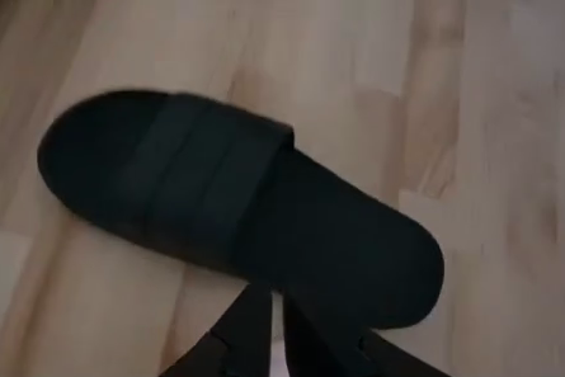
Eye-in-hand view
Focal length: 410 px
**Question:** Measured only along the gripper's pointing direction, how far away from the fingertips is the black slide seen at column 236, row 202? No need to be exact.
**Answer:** 0.11 m.

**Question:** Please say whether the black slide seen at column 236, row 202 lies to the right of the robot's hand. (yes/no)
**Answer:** No.

